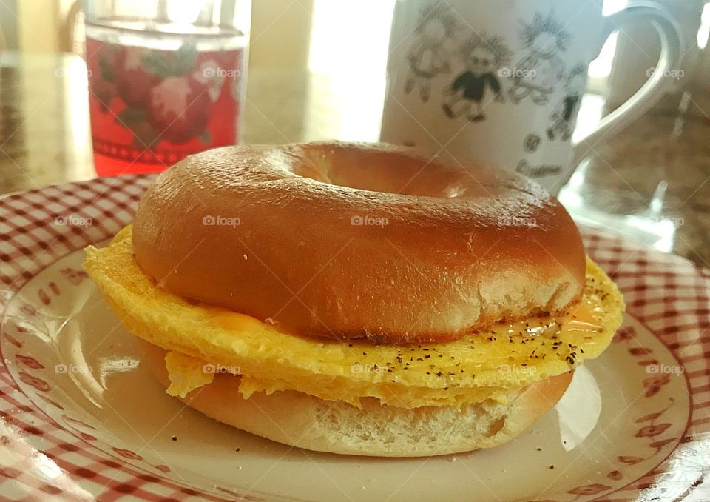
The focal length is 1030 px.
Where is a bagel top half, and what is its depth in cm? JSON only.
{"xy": [358, 239], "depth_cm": 23.3}
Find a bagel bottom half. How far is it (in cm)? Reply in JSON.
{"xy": [368, 420], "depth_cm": 23.6}
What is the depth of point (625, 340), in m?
0.313
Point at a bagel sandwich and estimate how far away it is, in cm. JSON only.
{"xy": [358, 295], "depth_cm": 22.9}
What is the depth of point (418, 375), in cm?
22.3
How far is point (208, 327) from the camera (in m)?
0.229
